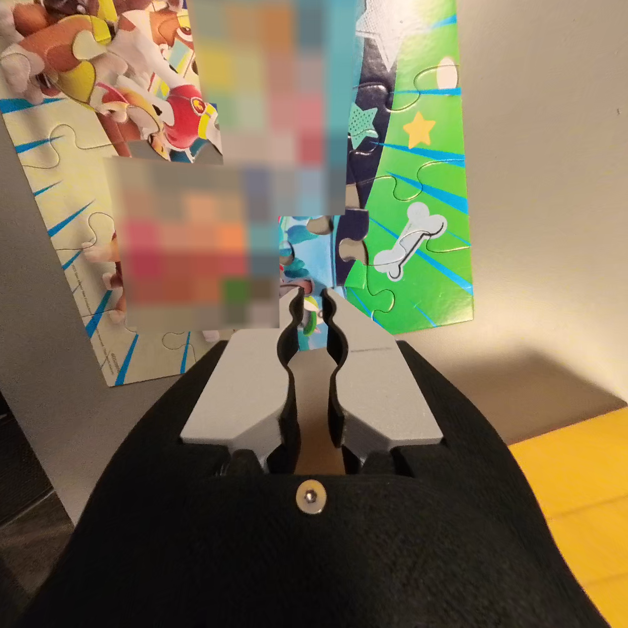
The point at x=49, y=557 sits 1080 mm from the camera.
The depth of the point at x=537, y=196 is 144 mm.
The distance between the lens and the point at x=529, y=539 is 48 mm.
